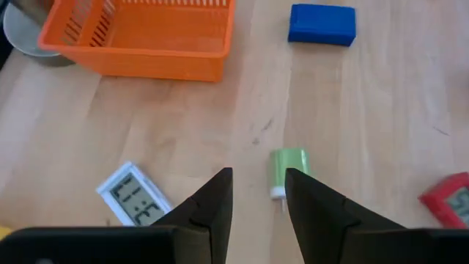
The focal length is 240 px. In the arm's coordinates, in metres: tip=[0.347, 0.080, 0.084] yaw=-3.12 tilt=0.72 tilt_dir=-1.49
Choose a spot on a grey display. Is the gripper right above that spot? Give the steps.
Grey display: pixel (133, 197)
Going straight down, the gripper lands at: (255, 198)
Offset right in the image ≈ -0.098 m
Offset up in the image ≈ 0.001 m
Image right, in the arm's axes = (cos(yaw), sin(yaw)) = (cos(-3.12), sin(-3.12)) = (-1.000, -0.022)
Image up, in the arm's axes = (-sin(yaw), cos(yaw)) = (0.022, -1.000)
Move = offset right × image right + offset up × image up = -0.098 × (-1.000, -0.022) + 0.001 × (0.022, -1.000) = (0.098, 0.001) m
Target = tip + move = (0.347, 0.080) + (0.098, 0.001) = (0.445, 0.081) m
Length of the move = √(0.098² + 0.001²) = 0.098 m
Lined up (within 0.02 m)? 0.098 ≥ 0.02, so no
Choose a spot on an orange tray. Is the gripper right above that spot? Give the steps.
Orange tray: pixel (154, 39)
Going straight down, the gripper lands at: (255, 198)
Offset right in the image ≈ -0.100 m
Offset up in the image ≈ 0.161 m
Image right, in the arm's axes = (cos(yaw), sin(yaw)) = (cos(-3.12), sin(-3.12)) = (-1.000, -0.022)
Image up, in the arm's axes = (-sin(yaw), cos(yaw)) = (0.022, -1.000)
Move = offset right × image right + offset up × image up = -0.100 × (-1.000, -0.022) + 0.161 × (0.022, -1.000) = (0.104, -0.159) m
Target = tip + move = (0.347, 0.080) + (0.104, -0.159) = (0.451, -0.079) m
Length of the move = √(0.104² + (-0.159)²) = 0.190 m
Lined up (within 0.02 m)? 0.190 ≥ 0.02, so no
